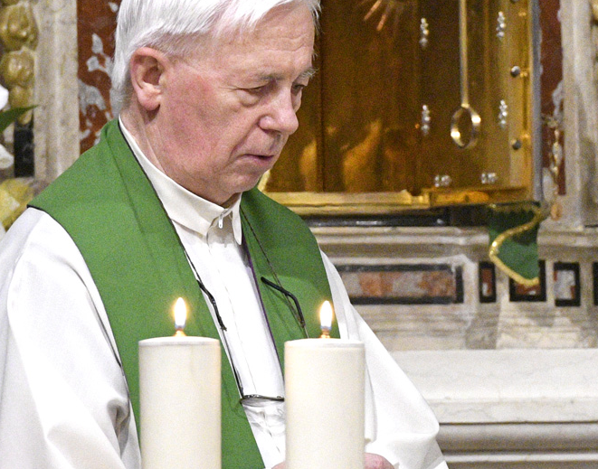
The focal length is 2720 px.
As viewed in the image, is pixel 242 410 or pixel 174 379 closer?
pixel 174 379

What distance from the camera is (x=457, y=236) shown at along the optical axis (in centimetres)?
893

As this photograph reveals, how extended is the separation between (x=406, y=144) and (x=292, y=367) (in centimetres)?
715

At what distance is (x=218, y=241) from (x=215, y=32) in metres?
0.69

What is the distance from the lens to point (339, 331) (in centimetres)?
500

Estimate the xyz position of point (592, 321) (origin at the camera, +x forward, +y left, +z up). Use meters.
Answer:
(8.99, -0.97, -0.29)

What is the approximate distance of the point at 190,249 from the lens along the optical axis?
4.77m

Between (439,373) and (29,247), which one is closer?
(29,247)

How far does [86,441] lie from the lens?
152 inches

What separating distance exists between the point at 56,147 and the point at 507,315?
1.56 metres

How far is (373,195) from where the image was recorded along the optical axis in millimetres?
9148

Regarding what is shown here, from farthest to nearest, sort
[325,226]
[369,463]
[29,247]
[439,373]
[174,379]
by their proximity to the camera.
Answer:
[325,226]
[439,373]
[29,247]
[369,463]
[174,379]

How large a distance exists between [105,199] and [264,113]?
380mm

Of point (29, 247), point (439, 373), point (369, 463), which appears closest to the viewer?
point (369, 463)

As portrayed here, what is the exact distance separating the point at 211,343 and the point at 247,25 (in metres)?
2.18

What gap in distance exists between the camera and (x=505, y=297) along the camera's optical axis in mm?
8881

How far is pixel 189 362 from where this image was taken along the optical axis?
2072mm

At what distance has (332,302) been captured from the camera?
5105 mm

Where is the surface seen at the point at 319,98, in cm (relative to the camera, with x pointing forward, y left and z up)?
(949, -7, 47)

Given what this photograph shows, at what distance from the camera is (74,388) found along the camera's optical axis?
4.02m

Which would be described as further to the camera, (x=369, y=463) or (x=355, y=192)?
(x=355, y=192)

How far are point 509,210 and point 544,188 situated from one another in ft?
0.78

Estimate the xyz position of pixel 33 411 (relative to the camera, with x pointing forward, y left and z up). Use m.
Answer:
(3.90, 0.38, -0.25)
